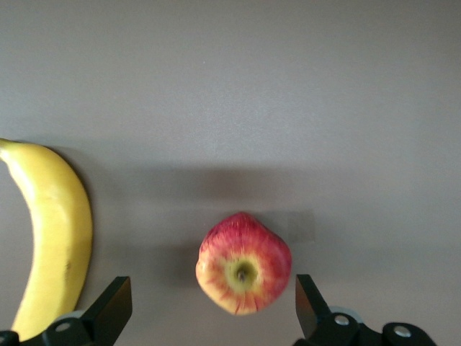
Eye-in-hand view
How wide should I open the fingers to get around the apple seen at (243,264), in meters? It measures about 0.067 m.
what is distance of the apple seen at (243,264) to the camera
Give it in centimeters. Somewhere near 19.7 cm.
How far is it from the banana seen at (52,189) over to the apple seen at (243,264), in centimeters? 16.0 cm or so.
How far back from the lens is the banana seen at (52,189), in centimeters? Looks like 21.8 cm.
